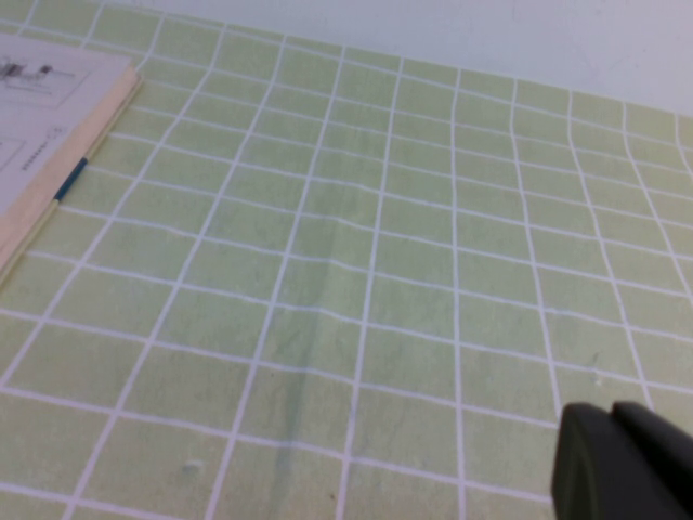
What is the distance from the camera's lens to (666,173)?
495mm

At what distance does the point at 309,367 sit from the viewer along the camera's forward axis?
0.975 ft

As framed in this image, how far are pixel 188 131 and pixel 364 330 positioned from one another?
0.19m

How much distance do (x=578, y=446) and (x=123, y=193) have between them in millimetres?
314

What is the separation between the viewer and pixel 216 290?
32.3 centimetres

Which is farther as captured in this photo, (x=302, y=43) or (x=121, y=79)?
(x=302, y=43)

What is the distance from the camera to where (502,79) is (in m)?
0.54

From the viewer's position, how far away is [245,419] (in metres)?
0.27

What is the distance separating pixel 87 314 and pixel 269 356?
84 mm

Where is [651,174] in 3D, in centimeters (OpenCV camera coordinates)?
(22.7, -7.4, 48.9)

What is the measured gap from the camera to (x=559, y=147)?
49.6 centimetres

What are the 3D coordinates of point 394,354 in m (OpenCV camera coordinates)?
(0.024, 0.038, 0.312)

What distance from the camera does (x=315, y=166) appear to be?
42.1 cm

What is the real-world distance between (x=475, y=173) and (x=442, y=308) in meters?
0.14

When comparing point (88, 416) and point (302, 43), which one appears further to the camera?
point (302, 43)

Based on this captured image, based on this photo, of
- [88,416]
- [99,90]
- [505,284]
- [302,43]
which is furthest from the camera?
[302,43]

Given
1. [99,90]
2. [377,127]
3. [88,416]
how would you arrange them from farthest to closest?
[377,127], [99,90], [88,416]

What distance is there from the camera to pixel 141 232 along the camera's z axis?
1.131 feet

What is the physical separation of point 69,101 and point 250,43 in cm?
17.1

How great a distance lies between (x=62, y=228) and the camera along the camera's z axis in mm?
336

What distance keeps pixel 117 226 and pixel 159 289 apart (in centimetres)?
5.2

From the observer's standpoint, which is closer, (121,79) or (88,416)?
(88,416)

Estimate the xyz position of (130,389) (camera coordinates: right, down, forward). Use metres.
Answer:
(-0.088, 0.047, 0.272)
